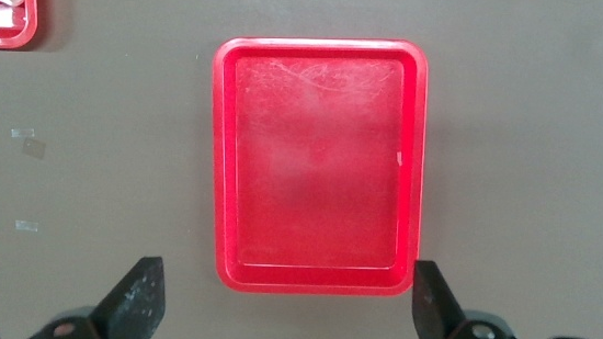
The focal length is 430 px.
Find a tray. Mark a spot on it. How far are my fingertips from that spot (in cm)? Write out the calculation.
Where the fingertips would meet: pixel (292, 269), depth: about 16.4 cm
Tray: pixel (318, 179), depth: about 57.0 cm
Forward = object depth - fingertip depth = 57.0 - 16.4 = 40.6 cm
Right of the fingertips: about 0.8 cm
Down from the fingertips: about 2.7 cm
Distance = sqrt(forward^2 + right^2 + down^2) = sqrt(40.6^2 + 0.8^2 + 2.7^2) = 40.7 cm
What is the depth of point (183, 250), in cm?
58.8
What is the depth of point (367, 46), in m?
0.528
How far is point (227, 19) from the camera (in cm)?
54.7
